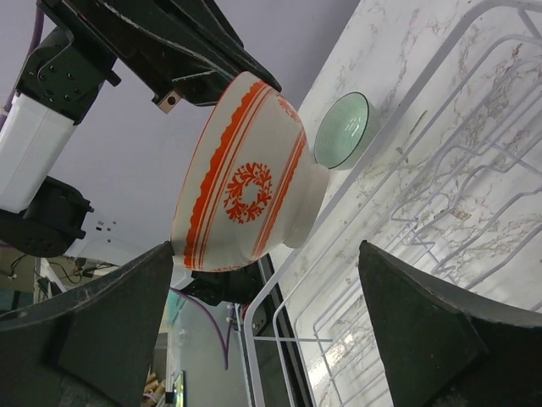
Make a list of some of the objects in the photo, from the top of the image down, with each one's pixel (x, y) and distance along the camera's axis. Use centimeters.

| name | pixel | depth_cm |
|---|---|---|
| light green bowl | [345, 133] | 50.5 |
| white wire dish rack | [456, 197] | 33.6 |

